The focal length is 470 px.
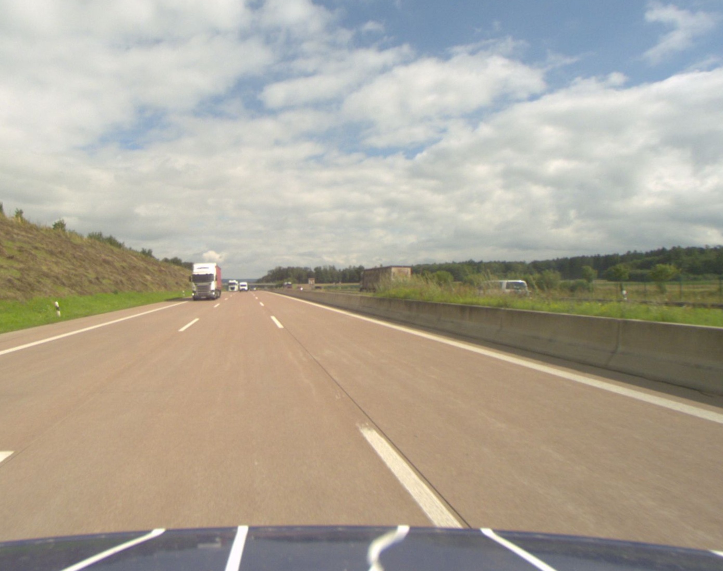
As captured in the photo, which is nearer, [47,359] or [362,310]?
[47,359]

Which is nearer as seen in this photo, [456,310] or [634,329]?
[634,329]

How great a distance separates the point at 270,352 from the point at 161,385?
393 cm

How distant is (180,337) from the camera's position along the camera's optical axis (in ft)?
46.5

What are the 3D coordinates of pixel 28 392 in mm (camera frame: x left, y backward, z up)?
(5472, -6751, -1772)

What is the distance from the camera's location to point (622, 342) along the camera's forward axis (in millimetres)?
8761

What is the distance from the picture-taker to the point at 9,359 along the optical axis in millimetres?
9565

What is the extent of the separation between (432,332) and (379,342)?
2939mm

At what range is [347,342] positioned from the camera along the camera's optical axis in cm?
1318

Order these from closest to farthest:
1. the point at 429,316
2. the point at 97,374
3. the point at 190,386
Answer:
the point at 190,386
the point at 97,374
the point at 429,316

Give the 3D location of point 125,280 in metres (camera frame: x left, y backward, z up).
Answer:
(31.86, -58.53, 0.78)

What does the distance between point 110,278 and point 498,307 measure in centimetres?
5061

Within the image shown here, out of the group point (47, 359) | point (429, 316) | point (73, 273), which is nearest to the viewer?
point (47, 359)

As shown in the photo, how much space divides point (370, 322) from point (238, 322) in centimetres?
552

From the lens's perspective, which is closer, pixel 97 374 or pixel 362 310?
pixel 97 374

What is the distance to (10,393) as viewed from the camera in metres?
6.58

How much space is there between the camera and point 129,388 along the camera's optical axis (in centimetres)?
713

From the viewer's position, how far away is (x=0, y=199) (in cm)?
4974

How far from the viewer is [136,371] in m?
8.60

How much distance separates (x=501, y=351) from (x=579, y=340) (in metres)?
2.14

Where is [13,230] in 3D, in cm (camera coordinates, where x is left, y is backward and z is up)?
(3544, -4162, 576)

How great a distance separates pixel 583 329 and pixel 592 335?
0.92 feet

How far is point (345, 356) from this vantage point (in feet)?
35.2
